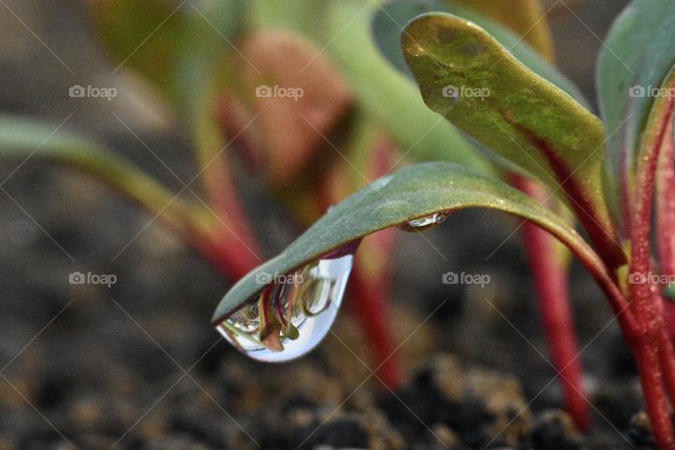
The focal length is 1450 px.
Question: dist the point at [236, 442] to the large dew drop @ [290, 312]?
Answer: ~0.03m

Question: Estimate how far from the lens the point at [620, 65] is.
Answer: ~0.08m

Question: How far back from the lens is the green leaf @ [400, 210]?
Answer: ~0.07m

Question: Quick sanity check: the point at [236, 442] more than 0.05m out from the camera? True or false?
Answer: true

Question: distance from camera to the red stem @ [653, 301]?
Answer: ~0.07m

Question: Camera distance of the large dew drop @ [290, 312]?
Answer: ~0.07m

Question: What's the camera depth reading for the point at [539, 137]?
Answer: ~0.07m

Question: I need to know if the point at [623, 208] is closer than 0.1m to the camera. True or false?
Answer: true

